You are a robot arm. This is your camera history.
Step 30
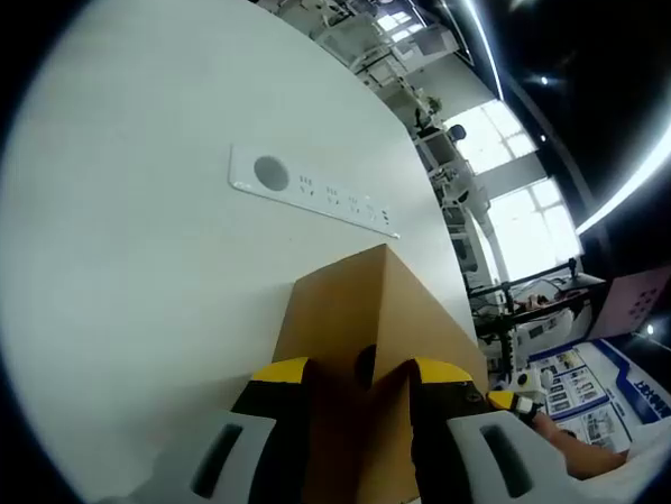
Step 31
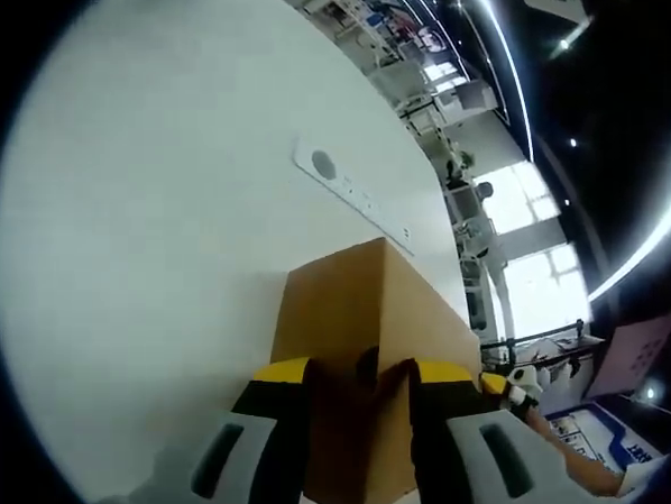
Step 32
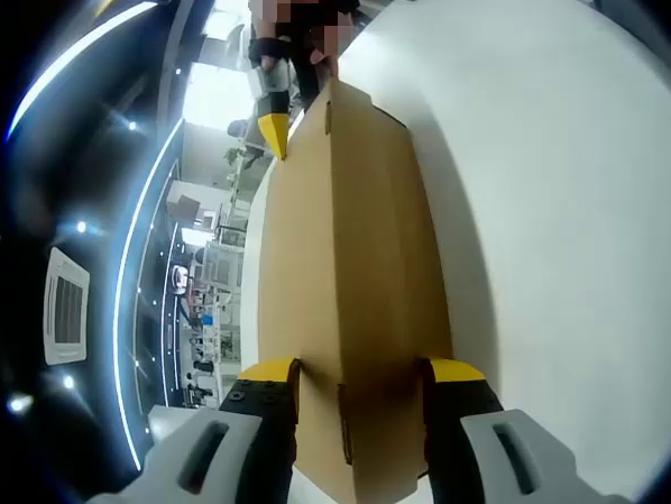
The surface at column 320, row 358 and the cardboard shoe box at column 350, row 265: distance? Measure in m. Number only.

0.05

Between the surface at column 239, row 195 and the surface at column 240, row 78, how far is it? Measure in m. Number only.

2.74

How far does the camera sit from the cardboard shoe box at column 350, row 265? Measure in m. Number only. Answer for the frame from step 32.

0.11

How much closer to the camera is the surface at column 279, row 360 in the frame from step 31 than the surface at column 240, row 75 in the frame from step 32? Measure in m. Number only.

3.65

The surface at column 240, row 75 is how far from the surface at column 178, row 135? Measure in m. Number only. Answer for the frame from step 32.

2.32

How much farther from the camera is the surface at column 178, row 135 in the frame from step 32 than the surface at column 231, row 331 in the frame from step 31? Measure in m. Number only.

4.50

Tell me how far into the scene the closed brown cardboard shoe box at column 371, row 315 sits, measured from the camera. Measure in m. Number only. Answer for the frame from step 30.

0.12

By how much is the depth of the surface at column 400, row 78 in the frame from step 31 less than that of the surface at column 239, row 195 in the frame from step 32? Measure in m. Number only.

2.62

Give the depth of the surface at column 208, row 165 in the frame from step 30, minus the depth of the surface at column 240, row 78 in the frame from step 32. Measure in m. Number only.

-3.67

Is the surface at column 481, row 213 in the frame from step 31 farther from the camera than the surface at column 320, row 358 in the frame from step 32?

Yes

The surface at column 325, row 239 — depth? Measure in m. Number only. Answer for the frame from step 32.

0.11

